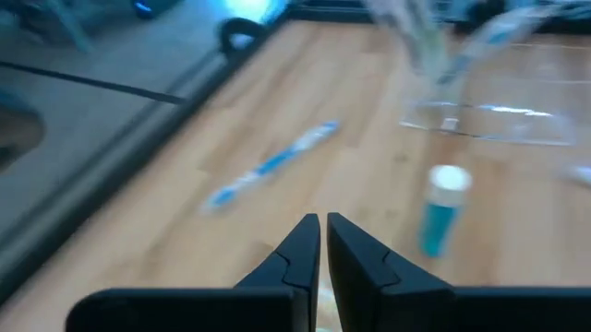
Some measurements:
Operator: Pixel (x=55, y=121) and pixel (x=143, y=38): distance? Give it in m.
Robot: 1.19 meters
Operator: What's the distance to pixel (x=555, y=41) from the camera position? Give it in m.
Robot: 0.44 meters
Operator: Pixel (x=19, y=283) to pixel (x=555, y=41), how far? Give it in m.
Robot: 0.73 meters
